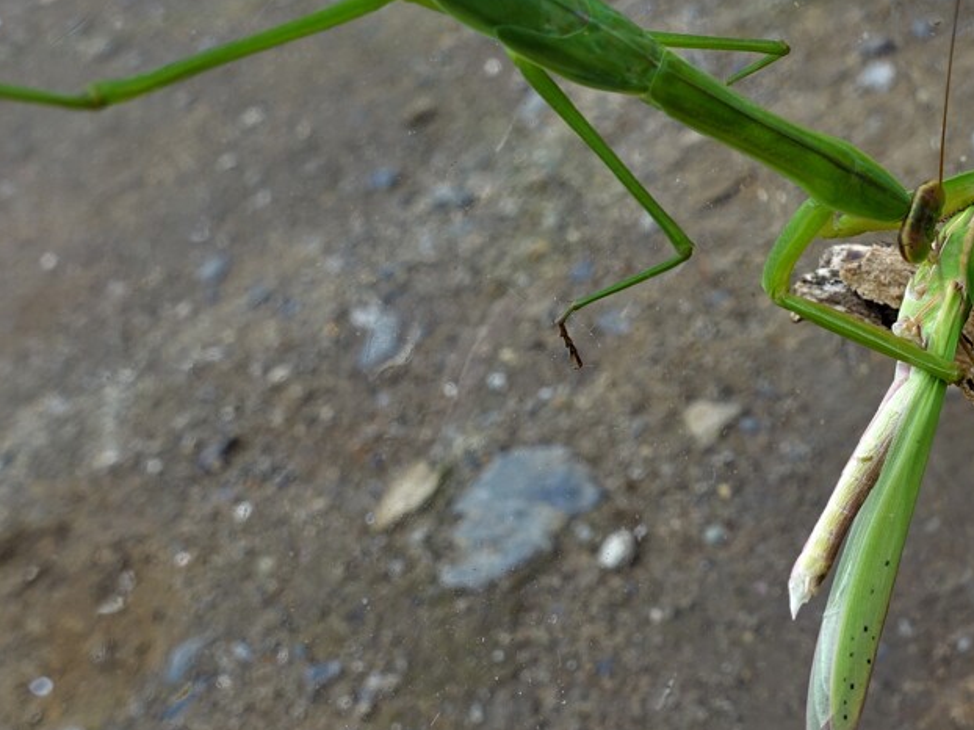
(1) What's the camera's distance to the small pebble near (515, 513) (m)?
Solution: 0.215
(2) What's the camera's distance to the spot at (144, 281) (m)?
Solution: 0.244
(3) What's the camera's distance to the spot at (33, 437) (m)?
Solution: 0.236
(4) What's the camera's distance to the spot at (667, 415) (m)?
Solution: 0.220
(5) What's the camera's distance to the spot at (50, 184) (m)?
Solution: 0.249
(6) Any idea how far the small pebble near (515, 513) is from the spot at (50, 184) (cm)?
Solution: 9.0
